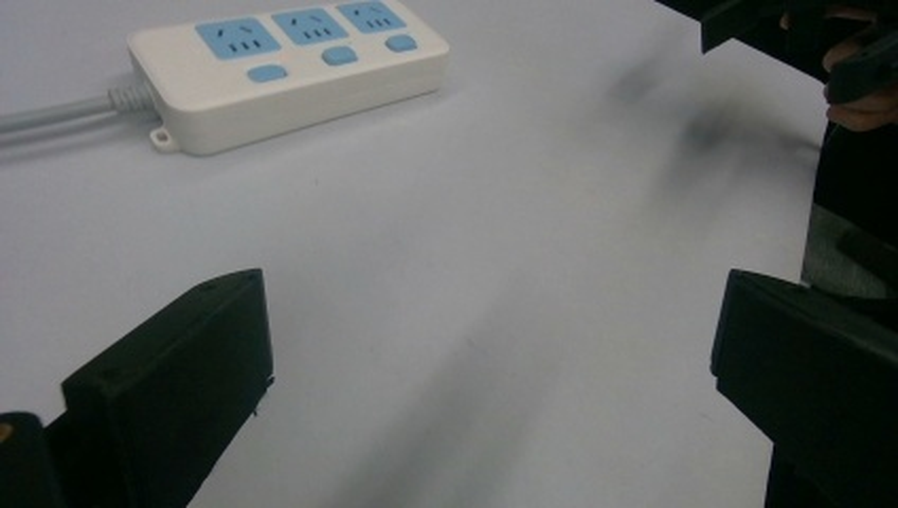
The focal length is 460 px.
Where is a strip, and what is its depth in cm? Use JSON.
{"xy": [286, 66], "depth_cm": 23.8}
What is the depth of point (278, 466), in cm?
15.7
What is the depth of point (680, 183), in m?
0.307
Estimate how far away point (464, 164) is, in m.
0.269
